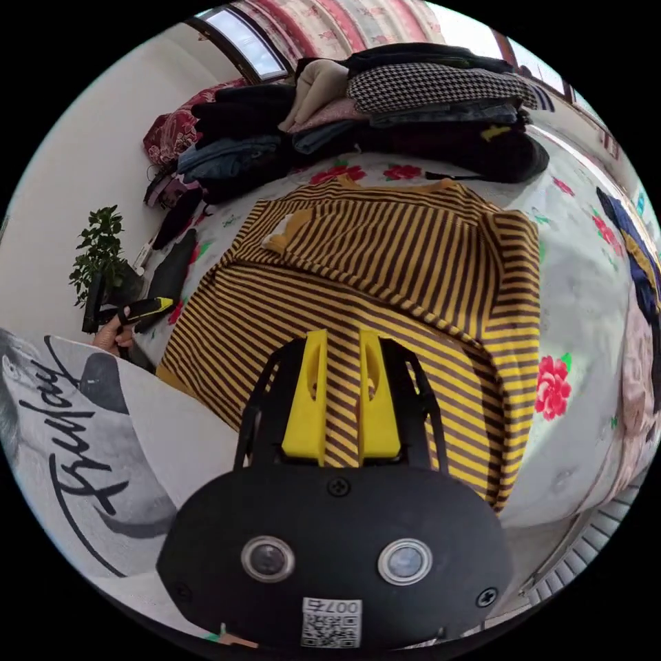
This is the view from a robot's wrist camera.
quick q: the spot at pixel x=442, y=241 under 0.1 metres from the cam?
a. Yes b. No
b

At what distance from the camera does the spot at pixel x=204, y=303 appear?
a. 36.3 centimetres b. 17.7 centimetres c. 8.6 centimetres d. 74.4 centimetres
a

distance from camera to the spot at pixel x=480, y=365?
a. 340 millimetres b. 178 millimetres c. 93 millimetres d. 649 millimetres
b

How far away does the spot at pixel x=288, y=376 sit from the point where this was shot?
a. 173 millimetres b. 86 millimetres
b

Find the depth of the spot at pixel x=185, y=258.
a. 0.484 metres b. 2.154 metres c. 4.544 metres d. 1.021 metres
a

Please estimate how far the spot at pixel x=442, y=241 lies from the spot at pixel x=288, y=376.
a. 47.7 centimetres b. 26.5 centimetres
b

